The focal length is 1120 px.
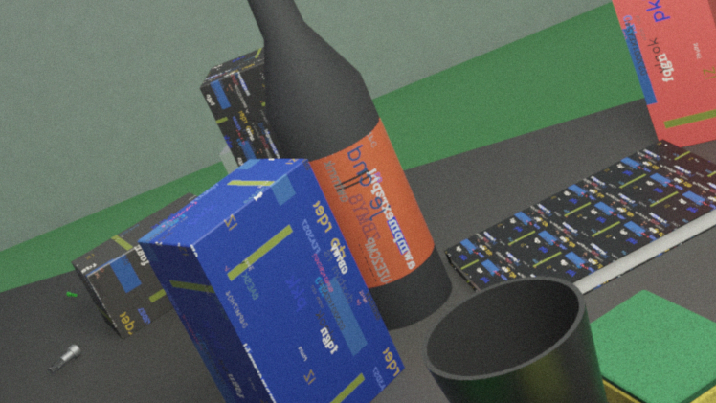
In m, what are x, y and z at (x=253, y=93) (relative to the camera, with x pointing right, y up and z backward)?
(-0.096, 0.099, -1.029)

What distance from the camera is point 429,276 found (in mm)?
850

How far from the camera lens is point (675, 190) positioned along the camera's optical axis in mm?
842

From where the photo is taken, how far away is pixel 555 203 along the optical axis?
905 mm

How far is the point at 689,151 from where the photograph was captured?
0.890 meters

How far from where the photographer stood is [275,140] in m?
1.047

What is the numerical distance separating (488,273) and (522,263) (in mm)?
27

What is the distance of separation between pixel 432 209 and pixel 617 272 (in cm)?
26.3

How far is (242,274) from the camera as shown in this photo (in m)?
0.706

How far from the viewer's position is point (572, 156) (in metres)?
1.005

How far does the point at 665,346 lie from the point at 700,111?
0.317 metres

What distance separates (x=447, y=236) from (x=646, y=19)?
0.243 m

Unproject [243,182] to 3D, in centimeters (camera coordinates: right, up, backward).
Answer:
(-7.6, 1.3, -74.6)

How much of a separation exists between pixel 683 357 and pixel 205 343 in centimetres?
30.6

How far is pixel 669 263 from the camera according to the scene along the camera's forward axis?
783 millimetres

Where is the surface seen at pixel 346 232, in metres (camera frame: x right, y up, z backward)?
(-0.009, -0.022, -0.826)

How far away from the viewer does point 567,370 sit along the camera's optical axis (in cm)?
55.5
